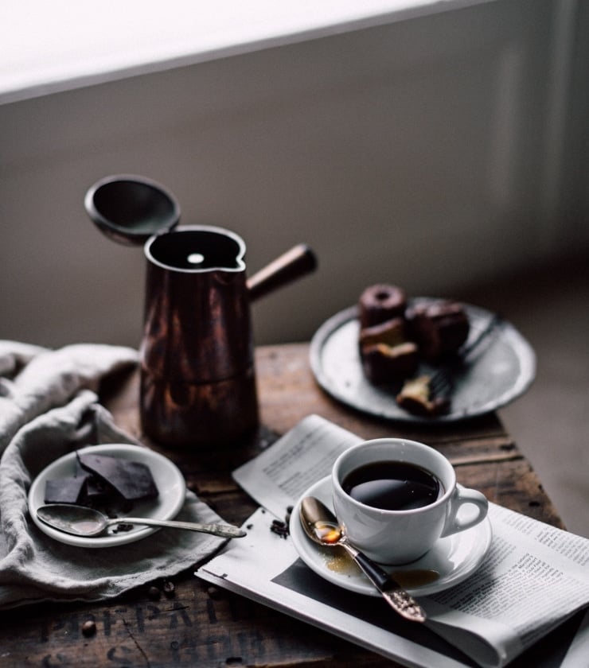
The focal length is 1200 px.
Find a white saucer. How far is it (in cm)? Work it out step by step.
Pixel: (438, 558)
Opposite edges: (293, 542), (481, 561)
Size in the image = √((481 - 293)² + (561 - 542)²) = 189 px
Actual size ≈ 12.6 cm
Distance from the camera = focal length · actual size / size in the image = 1200 · 12.6 / 189 = 80.0 cm
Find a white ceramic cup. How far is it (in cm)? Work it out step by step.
Pixel: (407, 522)
Opposite edges: (333, 492), (485, 516)
Size in the image = √((485 - 333)² + (516 - 492)²) = 154 px
Actual size ≈ 10.0 cm
Distance from the camera = focal length · actual size / size in the image = 1200 · 10.0 / 154 = 77.9 cm
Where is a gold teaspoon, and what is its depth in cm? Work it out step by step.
Pixel: (376, 576)
Opposite edges: (302, 504), (424, 620)
Size in the image = √((424 - 302)² + (620 - 504)²) = 168 px
Actual size ≈ 11.3 cm
Distance from the camera = focal length · actual size / size in the image = 1200 · 11.3 / 168 = 80.7 cm
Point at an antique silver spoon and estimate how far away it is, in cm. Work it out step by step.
Pixel: (102, 522)
Opposite edges: (37, 514), (245, 532)
Size in the image = √((245 - 37)² + (532 - 514)²) = 209 px
Actual size ≈ 14.8 cm
Distance from the camera = focal length · actual size / size in the image = 1200 · 14.8 / 209 = 85.0 cm
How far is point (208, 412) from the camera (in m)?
0.94
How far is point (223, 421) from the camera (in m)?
0.95
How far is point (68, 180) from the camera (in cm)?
140.4
